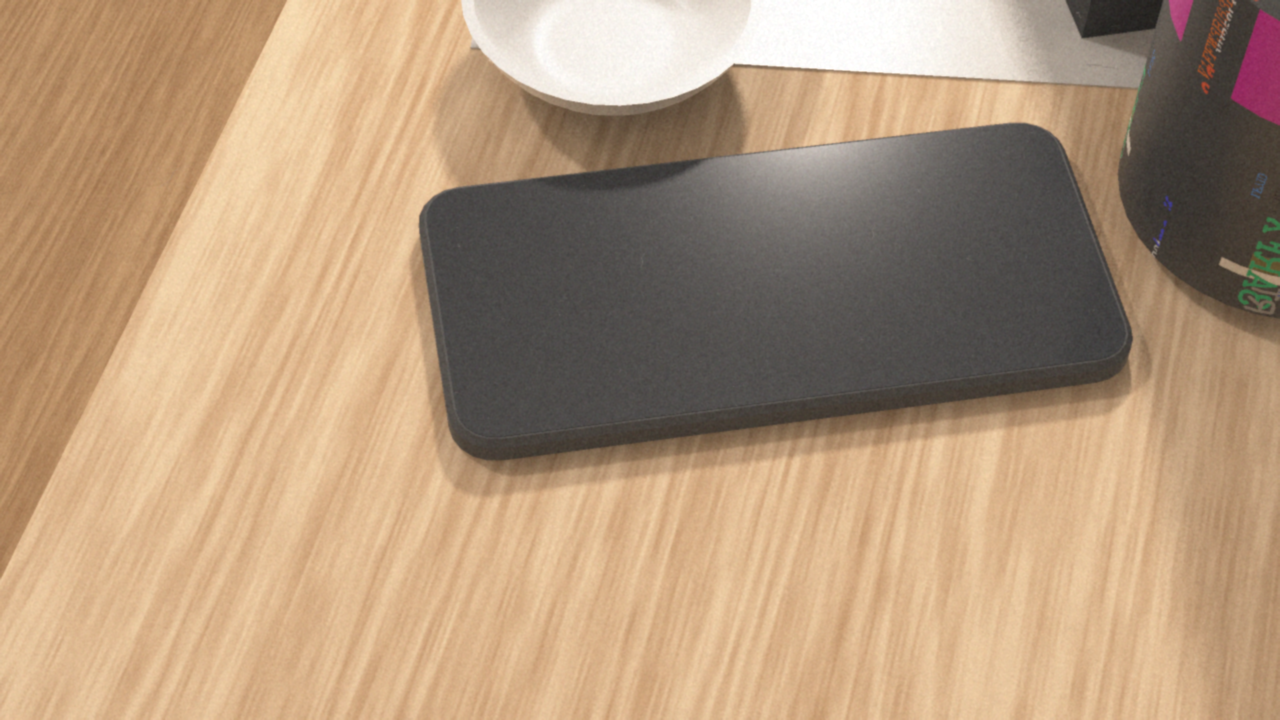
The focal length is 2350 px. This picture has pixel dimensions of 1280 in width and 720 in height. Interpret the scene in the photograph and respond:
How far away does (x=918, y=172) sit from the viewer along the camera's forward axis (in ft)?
1.88

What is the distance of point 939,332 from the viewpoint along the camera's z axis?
544 millimetres

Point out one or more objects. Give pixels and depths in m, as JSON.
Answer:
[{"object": "phone", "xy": [765, 290], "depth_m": 0.550}]

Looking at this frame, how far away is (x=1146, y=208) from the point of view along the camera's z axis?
55.6cm

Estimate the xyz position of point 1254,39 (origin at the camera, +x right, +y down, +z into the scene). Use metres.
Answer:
(0.129, -0.067, 0.493)

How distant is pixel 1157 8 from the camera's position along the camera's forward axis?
0.61 m

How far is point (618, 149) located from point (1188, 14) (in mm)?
147

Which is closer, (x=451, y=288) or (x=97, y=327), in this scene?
(x=451, y=288)

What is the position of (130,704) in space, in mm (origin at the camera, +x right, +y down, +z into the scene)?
(-106, 72, 491)

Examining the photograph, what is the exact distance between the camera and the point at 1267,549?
0.52 m

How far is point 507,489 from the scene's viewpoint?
52.5 centimetres

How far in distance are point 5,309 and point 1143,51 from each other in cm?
100.9

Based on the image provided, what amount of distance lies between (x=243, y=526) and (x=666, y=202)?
129 millimetres

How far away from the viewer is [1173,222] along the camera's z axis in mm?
547

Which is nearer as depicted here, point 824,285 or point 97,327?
point 824,285

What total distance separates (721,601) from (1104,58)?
0.631 ft

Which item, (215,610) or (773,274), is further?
(773,274)

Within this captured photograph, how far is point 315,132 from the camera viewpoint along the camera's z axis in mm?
587
